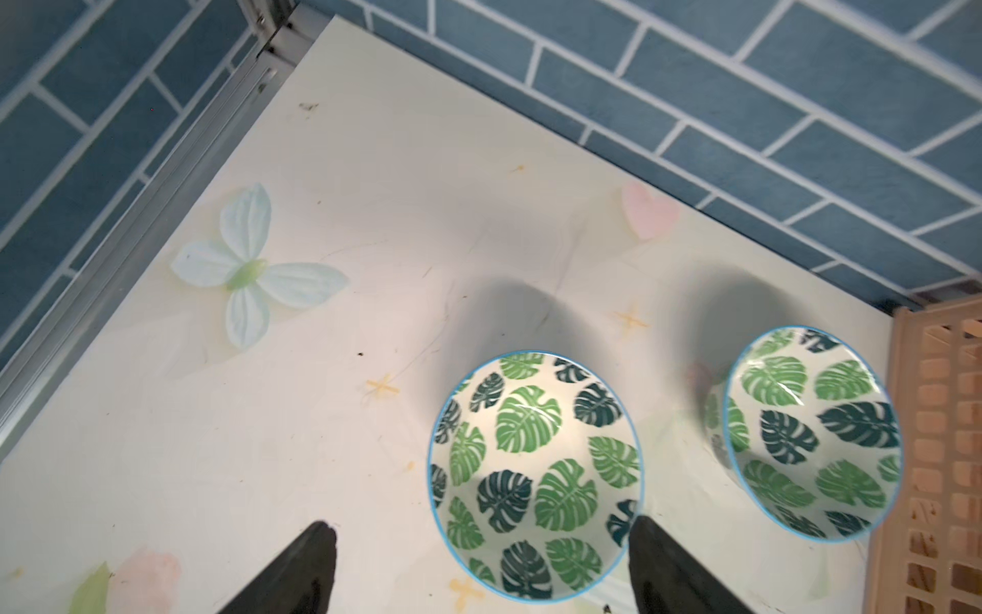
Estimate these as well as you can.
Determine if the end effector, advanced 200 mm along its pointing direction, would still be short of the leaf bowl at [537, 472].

No.

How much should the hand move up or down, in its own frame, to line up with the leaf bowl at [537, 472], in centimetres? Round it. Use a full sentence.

The up/down move of the end effector in its own frame that lines it up with the leaf bowl at [537, 472] is 11 cm down.

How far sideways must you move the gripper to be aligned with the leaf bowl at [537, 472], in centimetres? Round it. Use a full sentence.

The sideways correction needed to align the end effector with the leaf bowl at [537, 472] is 4 cm to the right.

